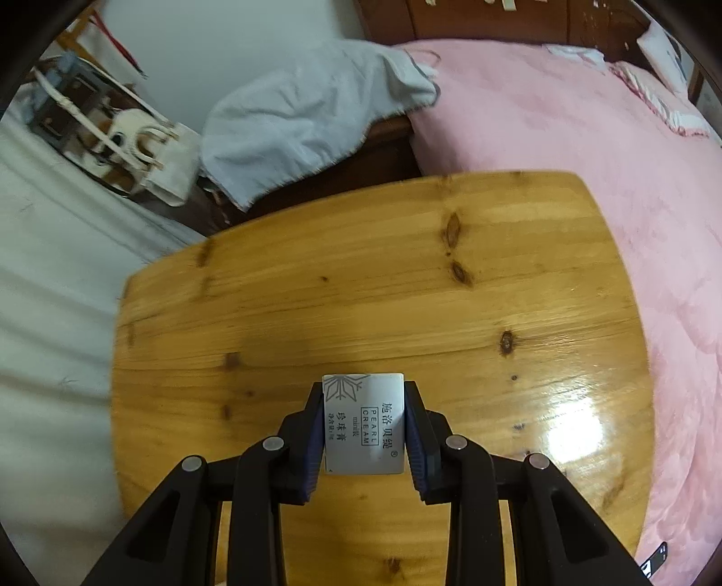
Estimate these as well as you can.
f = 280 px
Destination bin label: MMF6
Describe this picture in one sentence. A black two-fingered gripper holds a small white pearl cream box over a shiny wooden table, with a pink-covered bed and a pale cloth behind it.
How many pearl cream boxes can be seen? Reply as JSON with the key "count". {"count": 1}
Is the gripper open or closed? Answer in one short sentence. The gripper is closed on a small box.
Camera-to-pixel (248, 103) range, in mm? 473
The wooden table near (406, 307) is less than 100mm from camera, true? no
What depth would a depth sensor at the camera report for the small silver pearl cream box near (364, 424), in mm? 98
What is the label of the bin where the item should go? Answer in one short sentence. The item should go to bin MMF6.
